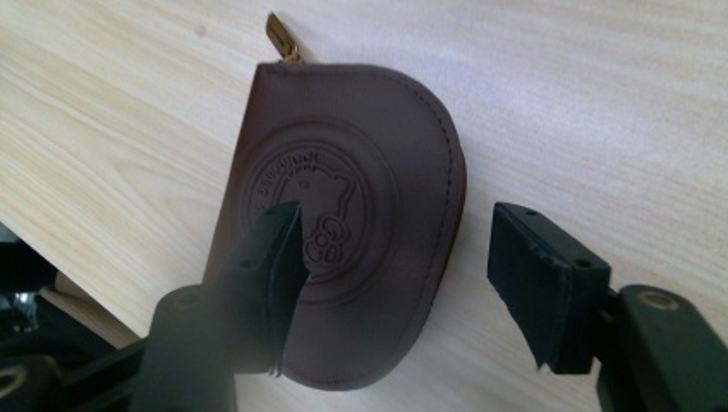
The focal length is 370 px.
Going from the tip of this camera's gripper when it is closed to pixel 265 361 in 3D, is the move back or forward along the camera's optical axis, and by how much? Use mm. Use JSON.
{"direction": "back", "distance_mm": 40}

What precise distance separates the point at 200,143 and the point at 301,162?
7.4cm

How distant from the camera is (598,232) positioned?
0.121 m

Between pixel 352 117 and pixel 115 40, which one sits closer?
pixel 352 117

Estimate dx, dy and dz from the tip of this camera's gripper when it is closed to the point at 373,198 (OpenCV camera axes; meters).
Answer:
(-0.006, -0.009, 0.005)

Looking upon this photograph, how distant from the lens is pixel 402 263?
0.371 ft

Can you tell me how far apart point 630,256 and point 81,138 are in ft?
0.846

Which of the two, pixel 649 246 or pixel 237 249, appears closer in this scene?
pixel 237 249

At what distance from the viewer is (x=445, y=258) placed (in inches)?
4.38

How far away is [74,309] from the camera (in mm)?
289

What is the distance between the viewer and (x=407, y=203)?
114 millimetres

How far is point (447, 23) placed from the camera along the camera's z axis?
0.443 feet

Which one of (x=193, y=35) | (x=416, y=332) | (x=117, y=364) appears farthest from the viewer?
(x=193, y=35)

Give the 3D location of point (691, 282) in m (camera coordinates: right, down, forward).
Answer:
(0.100, 0.023, 0.113)

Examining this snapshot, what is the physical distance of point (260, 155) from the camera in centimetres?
13.2

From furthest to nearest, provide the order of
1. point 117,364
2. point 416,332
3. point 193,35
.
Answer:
1. point 193,35
2. point 416,332
3. point 117,364

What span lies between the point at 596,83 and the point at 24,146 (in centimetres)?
29.2

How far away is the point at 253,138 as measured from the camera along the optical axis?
0.133 m

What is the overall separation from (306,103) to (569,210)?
0.095 metres

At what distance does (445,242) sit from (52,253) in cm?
22.5

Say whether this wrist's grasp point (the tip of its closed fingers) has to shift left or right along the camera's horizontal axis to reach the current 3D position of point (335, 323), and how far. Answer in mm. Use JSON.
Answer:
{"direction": "left", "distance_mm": 18}

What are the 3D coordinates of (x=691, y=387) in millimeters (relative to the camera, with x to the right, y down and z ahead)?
(42, 23, 48)

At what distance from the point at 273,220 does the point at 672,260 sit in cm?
12.0

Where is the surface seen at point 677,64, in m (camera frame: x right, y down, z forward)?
(0.095, -0.043, 0.112)

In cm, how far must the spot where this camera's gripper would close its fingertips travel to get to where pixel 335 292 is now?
2.9

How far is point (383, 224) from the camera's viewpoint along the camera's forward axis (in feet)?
0.381
